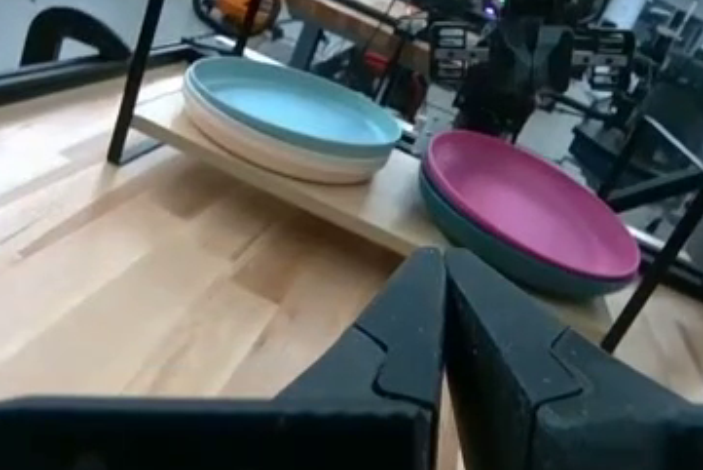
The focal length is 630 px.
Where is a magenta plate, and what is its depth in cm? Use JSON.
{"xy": [515, 194], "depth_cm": 55.1}
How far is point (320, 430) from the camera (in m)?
0.034
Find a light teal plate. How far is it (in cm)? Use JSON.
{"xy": [285, 102], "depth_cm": 58.9}
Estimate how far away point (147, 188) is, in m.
0.480
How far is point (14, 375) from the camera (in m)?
0.288
